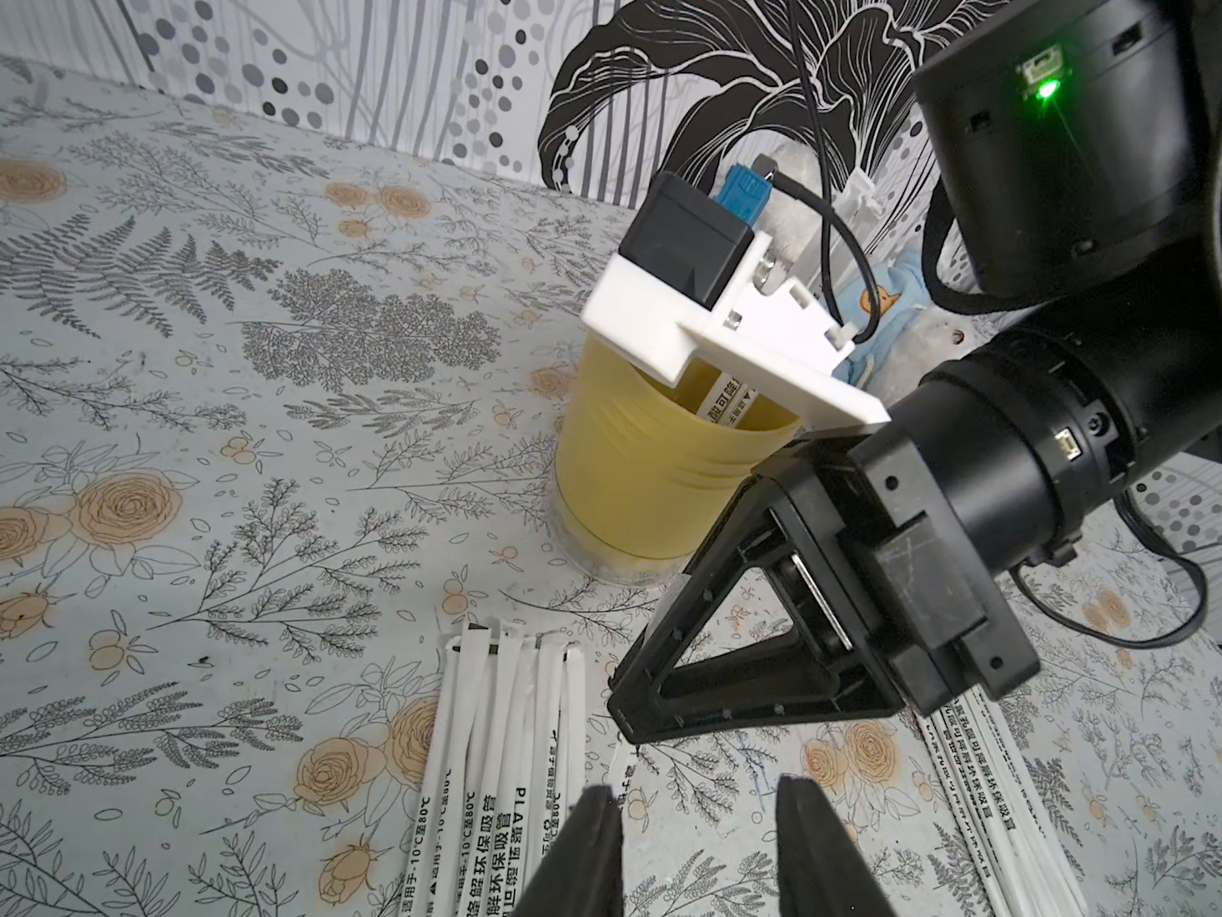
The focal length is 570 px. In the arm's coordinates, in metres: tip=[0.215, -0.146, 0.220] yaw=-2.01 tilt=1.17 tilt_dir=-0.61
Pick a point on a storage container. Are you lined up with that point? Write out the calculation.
Storage container: at (652, 476)
Going straight down, the gripper lands at: (509, 903)
Gap right in the picture: about 0.021 m
Gap up in the picture: about 0.147 m
Picture right, in the arm's axes = (cos(yaw), sin(yaw)) = (cos(-2.01), sin(-2.01)) = (-0.425, -0.905)
Picture up, in the arm's axes = (-sin(yaw), cos(yaw)) = (0.905, -0.425)
Move = gap right * picture right + gap up * picture up = 0.021 * (-0.425, -0.905) + 0.147 * (0.905, -0.425) = (0.124, -0.081) m
New position = tip + move = (0.215, -0.146) + (0.124, -0.081) = (0.339, -0.227) m
Distance to move = sqrt(0.124^2 + (-0.081)^2) = 0.148 m
Lined up (within 0.02 m)? 0.148 >= 0.02, so no
